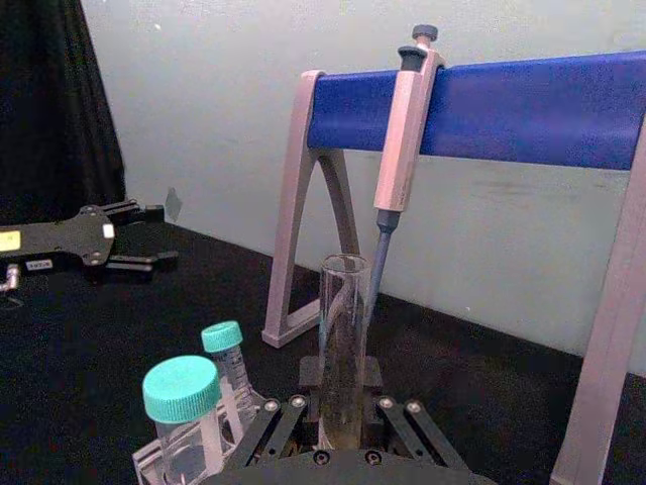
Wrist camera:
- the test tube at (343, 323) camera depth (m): 0.132
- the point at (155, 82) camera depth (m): 0.739
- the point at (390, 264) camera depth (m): 0.505
